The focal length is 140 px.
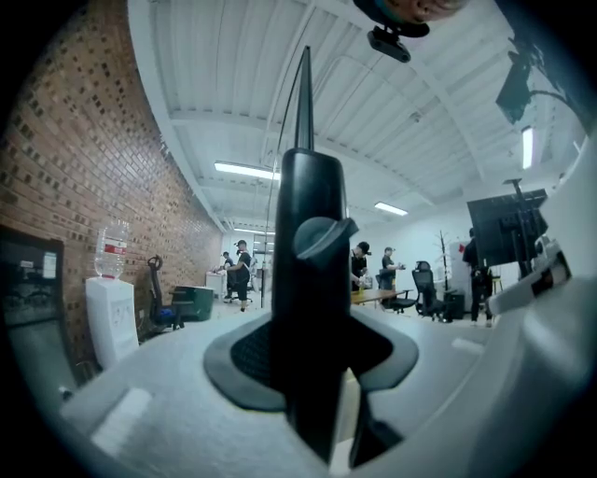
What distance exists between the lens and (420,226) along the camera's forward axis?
2953 millimetres

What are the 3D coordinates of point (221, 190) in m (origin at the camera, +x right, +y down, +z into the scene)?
(-1.819, -1.054, 2.822)

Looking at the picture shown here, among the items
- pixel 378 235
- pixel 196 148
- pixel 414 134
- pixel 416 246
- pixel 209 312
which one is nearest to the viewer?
pixel 414 134

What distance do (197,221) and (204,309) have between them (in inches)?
66.08

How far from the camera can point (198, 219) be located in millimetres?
2475

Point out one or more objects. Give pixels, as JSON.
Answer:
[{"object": "brick wall", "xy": [112, 159]}]

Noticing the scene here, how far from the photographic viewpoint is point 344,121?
4.391ft

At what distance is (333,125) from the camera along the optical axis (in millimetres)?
1409

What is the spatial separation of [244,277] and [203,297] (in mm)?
772

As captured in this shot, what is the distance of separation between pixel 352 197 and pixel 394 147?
1.538 m

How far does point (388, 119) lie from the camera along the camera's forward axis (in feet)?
3.916

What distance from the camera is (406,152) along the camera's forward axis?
1.604 m

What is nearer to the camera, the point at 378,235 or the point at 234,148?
the point at 234,148

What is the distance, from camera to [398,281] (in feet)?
10.460

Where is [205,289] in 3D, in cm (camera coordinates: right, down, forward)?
(-148.6, 80.5, 183.8)

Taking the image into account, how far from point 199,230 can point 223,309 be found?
173.5 centimetres

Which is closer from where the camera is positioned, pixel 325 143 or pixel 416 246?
pixel 325 143

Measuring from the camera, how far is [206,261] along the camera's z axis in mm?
3199
